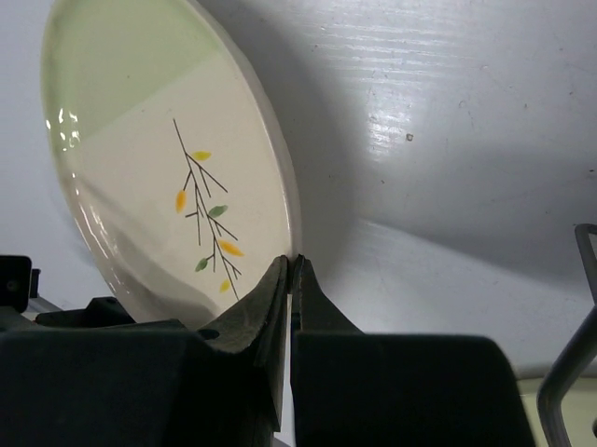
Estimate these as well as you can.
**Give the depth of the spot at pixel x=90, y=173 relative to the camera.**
24.0 cm

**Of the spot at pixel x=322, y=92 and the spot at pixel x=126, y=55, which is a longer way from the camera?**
the spot at pixel x=126, y=55

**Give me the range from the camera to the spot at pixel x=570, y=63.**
10.9 cm

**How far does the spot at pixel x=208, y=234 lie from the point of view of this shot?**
19.9 cm

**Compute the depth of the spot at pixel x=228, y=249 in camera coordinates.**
19.2 cm

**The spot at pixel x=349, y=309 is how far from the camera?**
19.9 cm

